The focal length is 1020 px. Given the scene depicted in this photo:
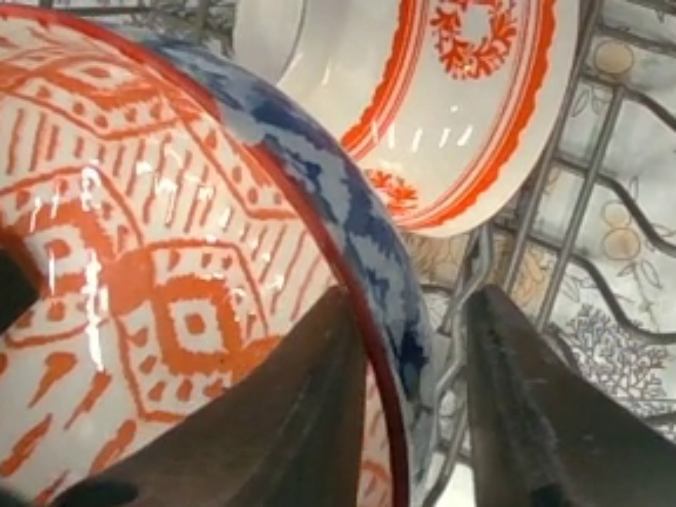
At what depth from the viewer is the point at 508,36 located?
244 mm

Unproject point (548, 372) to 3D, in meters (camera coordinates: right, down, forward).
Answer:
(0.022, 0.012, 0.105)

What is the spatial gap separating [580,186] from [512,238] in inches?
1.20

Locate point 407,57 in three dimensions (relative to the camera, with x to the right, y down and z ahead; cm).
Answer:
(1.8, -4.9, 24.8)

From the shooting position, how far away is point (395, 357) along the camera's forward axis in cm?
12.6

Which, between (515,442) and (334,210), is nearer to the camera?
(515,442)

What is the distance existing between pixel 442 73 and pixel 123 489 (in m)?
0.184

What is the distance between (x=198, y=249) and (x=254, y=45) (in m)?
0.100

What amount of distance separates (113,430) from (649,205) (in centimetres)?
19.2

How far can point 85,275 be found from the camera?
0.666ft

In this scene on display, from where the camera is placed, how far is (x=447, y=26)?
24.4 centimetres

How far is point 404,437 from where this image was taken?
0.128 metres

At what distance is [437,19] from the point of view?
0.244 meters

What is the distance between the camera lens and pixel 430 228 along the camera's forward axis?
0.287 meters

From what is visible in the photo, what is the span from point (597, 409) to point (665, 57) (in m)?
0.240

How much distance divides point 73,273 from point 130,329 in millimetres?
16

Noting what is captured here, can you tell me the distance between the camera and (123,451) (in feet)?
0.670

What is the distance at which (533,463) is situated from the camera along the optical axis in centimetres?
8.2

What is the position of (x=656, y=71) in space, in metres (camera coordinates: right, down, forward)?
(0.101, -0.057, 0.310)
